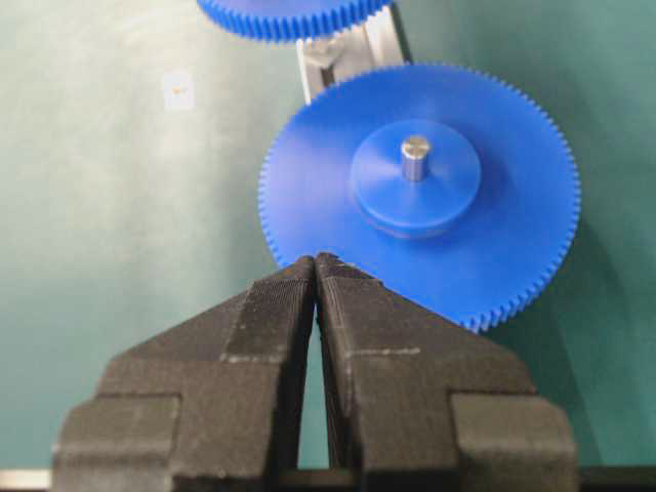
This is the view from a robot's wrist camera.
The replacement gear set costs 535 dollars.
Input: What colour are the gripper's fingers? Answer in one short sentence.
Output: The gripper's fingers are dark grey, almost black.
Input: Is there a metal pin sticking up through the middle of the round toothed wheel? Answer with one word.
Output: Yes
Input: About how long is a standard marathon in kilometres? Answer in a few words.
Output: About 42 kilometres
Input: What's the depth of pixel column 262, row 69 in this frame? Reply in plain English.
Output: In this image, the depth of pixel column 262, row 69 is roughly 16.9 in.
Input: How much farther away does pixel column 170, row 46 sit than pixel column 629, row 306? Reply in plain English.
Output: The depth gap between pixel column 629, row 306 and the farther pixel column 170, row 46 is 4.6 in.
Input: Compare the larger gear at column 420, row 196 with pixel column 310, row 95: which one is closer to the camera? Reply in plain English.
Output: Of pixel column 310, row 95 and the larger gear at column 420, row 196, the one nearer the lens is the larger gear at column 420, row 196.
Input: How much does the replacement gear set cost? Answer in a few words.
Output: 535 dollars
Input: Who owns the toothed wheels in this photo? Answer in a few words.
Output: Can't tell from the photo.
